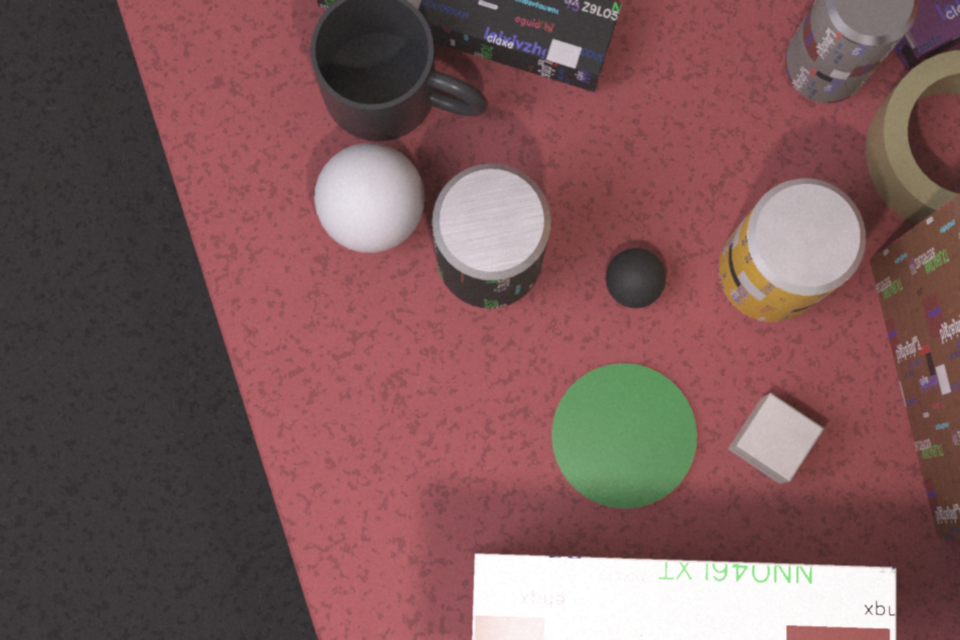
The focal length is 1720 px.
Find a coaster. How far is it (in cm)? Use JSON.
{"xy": [624, 435], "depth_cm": 105.8}
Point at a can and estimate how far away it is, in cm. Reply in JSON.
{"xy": [844, 45], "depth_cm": 97.4}
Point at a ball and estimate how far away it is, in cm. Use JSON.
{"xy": [369, 197], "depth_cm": 101.4}
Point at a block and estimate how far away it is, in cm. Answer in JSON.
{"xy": [775, 438], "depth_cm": 102.5}
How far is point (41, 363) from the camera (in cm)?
175.7
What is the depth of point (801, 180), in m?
0.962
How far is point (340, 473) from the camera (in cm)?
105.9
